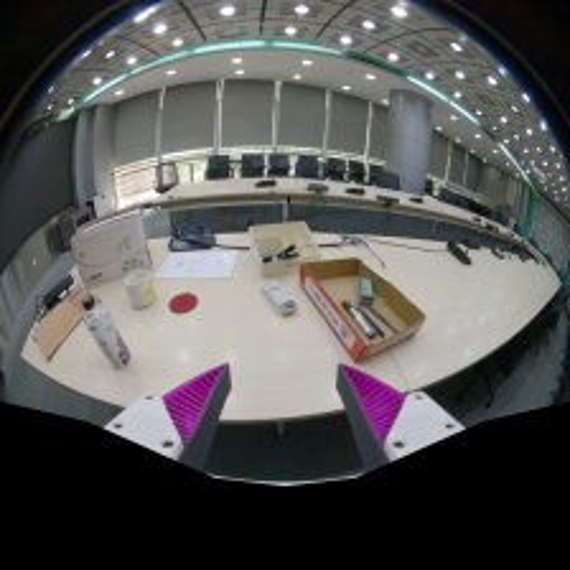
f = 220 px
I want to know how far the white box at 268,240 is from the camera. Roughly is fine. Around 0.78 m
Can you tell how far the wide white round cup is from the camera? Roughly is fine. Around 0.53 m
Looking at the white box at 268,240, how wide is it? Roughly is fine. Around 0.22 m
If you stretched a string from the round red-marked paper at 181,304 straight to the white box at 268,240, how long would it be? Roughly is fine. Around 0.37 m
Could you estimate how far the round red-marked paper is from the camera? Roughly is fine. Around 0.60 m
